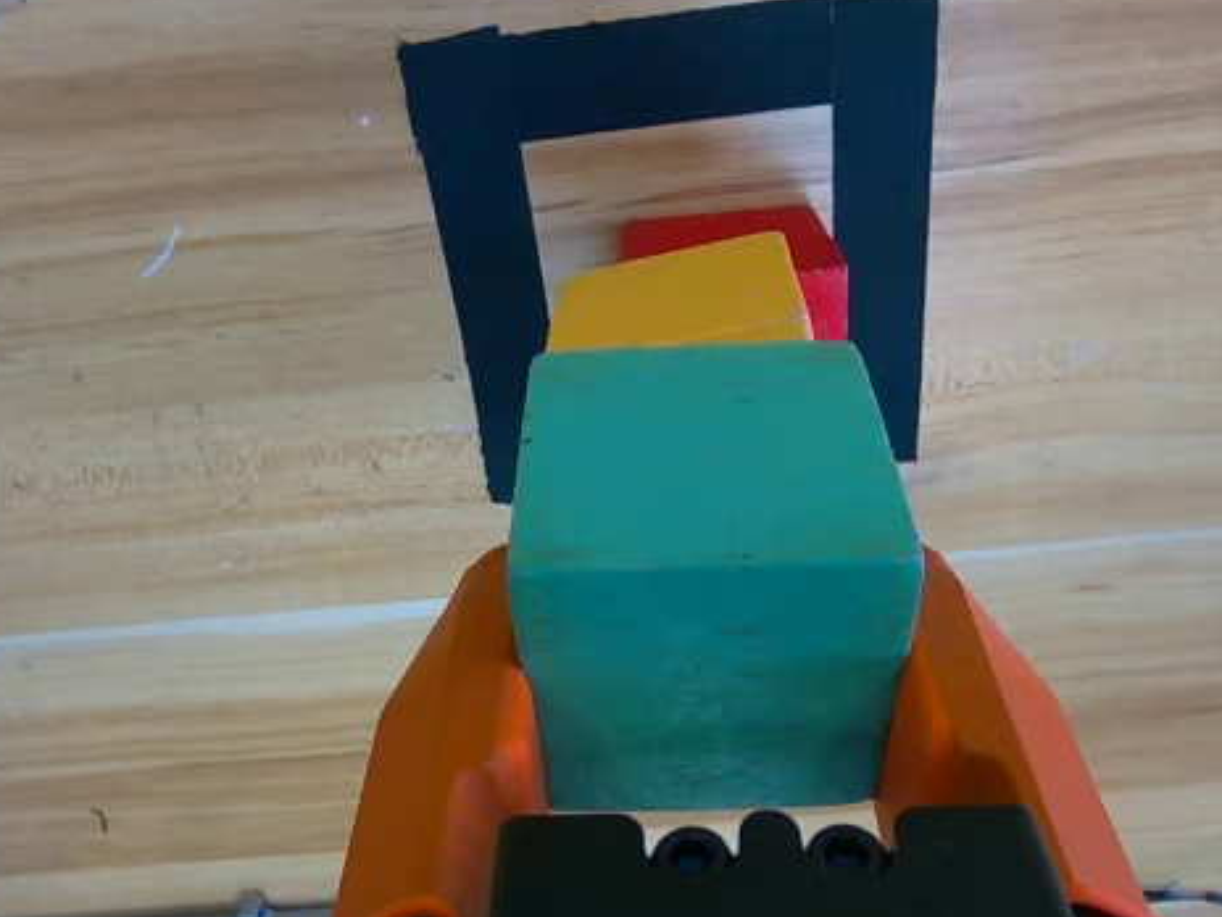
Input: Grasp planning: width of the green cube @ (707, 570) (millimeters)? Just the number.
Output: 40
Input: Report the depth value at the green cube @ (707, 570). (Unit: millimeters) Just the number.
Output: 101
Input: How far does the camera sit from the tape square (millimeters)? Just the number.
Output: 216
